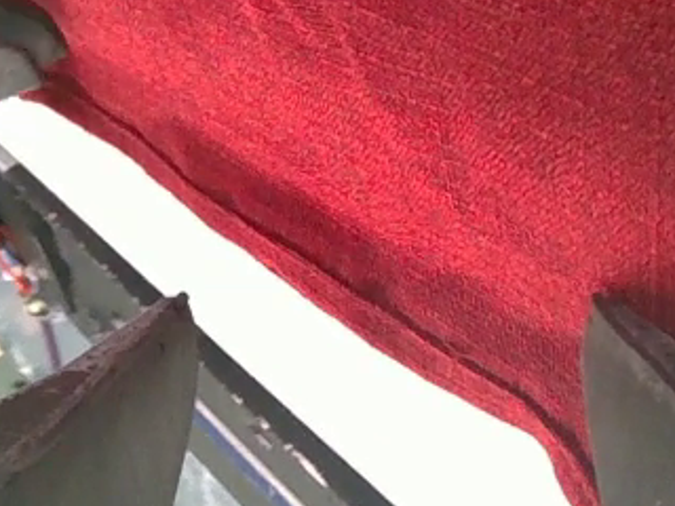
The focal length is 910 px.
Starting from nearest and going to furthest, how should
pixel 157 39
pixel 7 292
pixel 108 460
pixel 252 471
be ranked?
pixel 108 460 < pixel 157 39 < pixel 252 471 < pixel 7 292

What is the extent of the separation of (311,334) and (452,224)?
0.11m

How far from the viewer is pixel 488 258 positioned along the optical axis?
165 millimetres

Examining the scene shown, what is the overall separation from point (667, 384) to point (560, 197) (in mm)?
44

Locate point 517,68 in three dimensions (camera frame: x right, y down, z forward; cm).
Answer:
(2.6, -2.7, 13.0)

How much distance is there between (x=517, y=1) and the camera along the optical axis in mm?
122

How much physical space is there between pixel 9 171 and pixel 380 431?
304 millimetres

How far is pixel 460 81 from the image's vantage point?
14.1 centimetres

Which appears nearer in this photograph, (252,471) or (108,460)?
(108,460)

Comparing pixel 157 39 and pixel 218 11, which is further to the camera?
pixel 157 39

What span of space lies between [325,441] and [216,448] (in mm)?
136

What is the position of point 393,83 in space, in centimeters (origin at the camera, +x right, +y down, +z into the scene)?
(1.0, -2.9, 15.5)

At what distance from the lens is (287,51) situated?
177mm

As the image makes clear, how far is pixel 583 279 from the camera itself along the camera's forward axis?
0.15 metres

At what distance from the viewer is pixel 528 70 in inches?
5.04

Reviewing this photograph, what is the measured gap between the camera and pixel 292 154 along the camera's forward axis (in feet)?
0.67

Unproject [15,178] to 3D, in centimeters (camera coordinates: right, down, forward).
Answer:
(-16.7, -4.0, 48.5)

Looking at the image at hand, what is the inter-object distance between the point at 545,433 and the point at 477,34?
83 millimetres

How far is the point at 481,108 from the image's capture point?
0.464ft

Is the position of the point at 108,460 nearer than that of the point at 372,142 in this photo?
Yes

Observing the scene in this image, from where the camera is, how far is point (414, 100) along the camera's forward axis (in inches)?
6.03

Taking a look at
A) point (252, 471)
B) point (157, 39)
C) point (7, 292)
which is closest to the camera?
point (157, 39)
